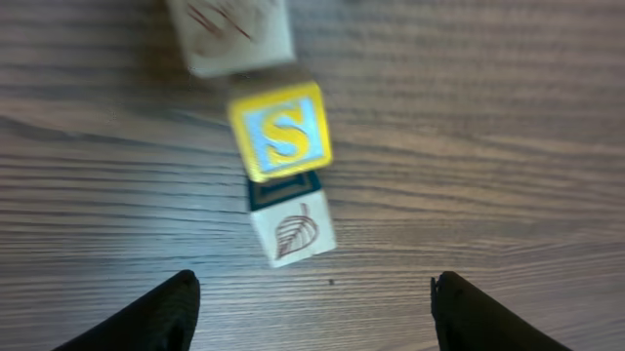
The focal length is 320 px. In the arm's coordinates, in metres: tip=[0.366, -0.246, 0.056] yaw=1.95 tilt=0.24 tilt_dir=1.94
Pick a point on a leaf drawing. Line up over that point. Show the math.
Leaf drawing: pixel (296, 230)
Spot straight below the gripper: (290, 221)
Gap right in the picture ≈ 0.001 m
Gap up in the picture ≈ -0.005 m
Picture right, in the arm's axes = (cos(yaw), sin(yaw)) = (cos(1.95), sin(1.95)) = (-0.370, 0.929)
Picture up, in the arm's axes = (-sin(yaw), cos(yaw)) = (-0.929, -0.370)
Move = gap right * picture right + gap up * picture up = 0.001 * (-0.370, 0.929) + (-0.005) * (-0.929, -0.370) = (0.004, 0.003) m
Target = tip + move = (0.366, -0.246) + (0.004, 0.003) = (0.370, -0.243) m
Length of the move = sqrt(0.004^2 + 0.003^2) = 0.005 m
Lined up to begin with (within 0.02 m)? 0.005 < 0.02, so yes
